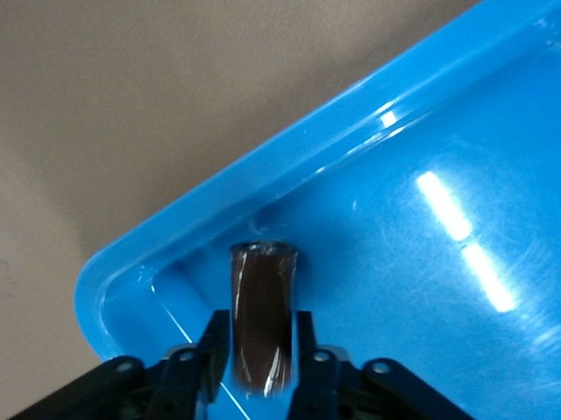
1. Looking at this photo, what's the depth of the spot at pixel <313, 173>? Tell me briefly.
Roughly 14.6 centimetres from the viewpoint.
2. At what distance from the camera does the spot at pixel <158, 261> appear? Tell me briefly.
About 15.1 centimetres.
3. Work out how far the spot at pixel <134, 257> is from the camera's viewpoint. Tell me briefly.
Estimated at 14.0 centimetres.
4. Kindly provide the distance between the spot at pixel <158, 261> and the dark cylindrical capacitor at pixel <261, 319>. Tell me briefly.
Roughly 5.3 centimetres in a straight line.
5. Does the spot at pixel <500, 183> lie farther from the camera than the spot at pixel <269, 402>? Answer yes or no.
No.
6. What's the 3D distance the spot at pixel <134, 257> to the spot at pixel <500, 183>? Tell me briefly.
Estimated: 15.6 centimetres.
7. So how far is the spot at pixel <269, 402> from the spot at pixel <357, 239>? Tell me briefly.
The distance is about 10.4 centimetres.
